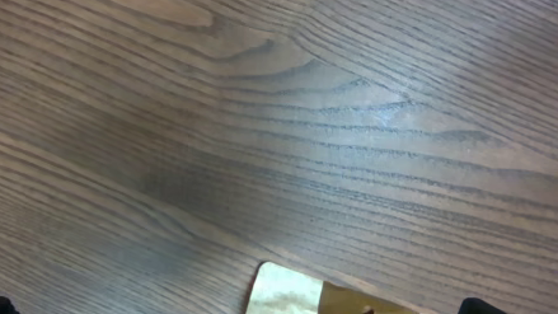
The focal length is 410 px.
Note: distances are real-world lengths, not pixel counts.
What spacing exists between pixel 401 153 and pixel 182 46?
15.4 centimetres

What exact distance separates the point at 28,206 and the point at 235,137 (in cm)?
14.8

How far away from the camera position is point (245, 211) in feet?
0.885

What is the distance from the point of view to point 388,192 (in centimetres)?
27.5

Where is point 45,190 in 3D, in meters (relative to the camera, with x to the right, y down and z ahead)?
(-0.156, 0.022, 0.259)

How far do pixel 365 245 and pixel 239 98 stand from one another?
127mm

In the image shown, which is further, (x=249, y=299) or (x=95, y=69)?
(x=249, y=299)

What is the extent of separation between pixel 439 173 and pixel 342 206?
64 millimetres

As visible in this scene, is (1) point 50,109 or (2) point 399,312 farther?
(2) point 399,312

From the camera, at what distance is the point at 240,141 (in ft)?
0.870

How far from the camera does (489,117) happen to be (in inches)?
10.83

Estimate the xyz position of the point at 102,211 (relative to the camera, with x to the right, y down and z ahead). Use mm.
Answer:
(-118, 36, 263)

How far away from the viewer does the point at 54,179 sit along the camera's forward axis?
259 millimetres

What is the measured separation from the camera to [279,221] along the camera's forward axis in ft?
0.893

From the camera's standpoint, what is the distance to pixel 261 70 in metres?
0.262

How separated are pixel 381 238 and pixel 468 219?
0.057 meters

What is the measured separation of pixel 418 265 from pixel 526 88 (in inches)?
5.07

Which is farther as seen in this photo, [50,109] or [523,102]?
[523,102]

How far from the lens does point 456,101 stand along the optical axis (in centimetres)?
27.3

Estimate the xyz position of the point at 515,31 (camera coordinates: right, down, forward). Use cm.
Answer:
(14.2, -7.6, 27.1)

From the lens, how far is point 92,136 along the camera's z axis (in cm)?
25.8
